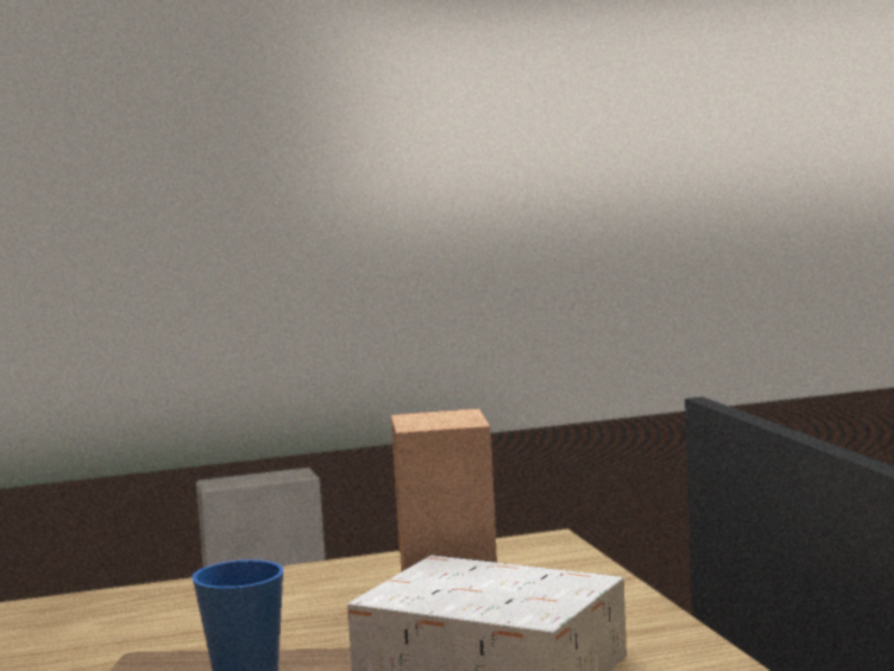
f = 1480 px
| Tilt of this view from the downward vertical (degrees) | 82 deg |
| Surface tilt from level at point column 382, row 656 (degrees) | 90 deg |
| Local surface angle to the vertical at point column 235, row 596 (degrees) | 7 deg |
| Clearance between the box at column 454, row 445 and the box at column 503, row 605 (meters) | 0.01 meters |
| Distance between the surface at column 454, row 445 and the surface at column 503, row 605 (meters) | 0.18 meters |
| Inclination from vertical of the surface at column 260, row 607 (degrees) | 7 deg |
